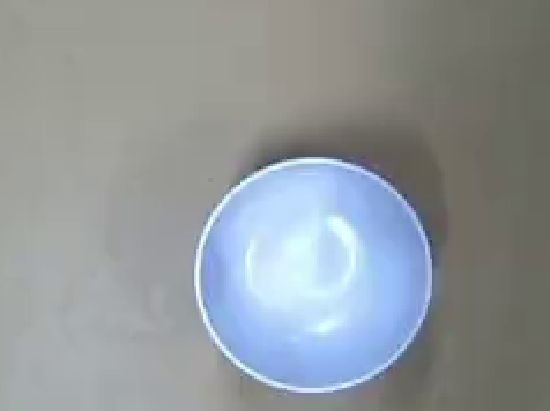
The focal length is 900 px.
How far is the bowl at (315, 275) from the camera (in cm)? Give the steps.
True size ≈ 13.9 cm
Opposite edges: (195, 274), (433, 274)
Apparent size = 433 - 195 = 238 px
Distance from the camera = focal length * true size / apparent size = 900 * 13.9 / 238 = 52.6 cm
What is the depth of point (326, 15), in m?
0.543
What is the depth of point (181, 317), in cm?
57.3
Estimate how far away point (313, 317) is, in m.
0.554
